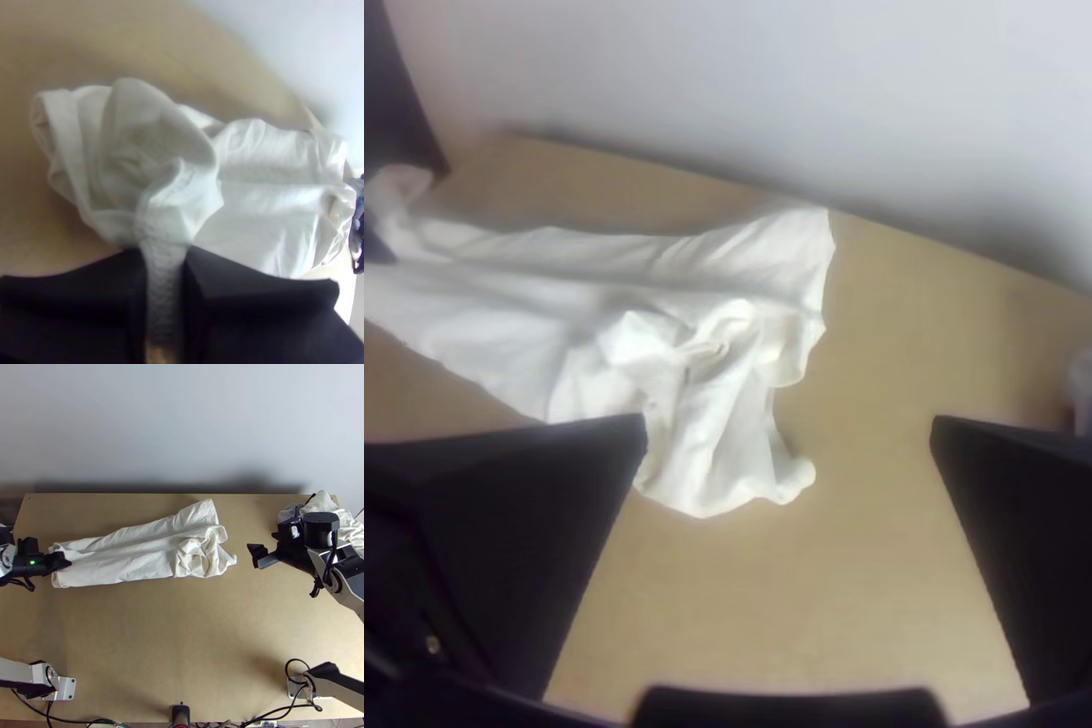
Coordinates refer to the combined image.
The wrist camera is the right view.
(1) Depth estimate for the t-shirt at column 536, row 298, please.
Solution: 17.5 inches
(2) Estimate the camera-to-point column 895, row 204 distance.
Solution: 22.2 inches
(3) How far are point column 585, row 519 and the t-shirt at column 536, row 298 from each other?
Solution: 16.1 inches
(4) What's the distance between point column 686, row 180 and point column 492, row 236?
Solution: 10.2 inches
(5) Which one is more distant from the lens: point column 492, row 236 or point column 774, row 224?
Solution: point column 492, row 236
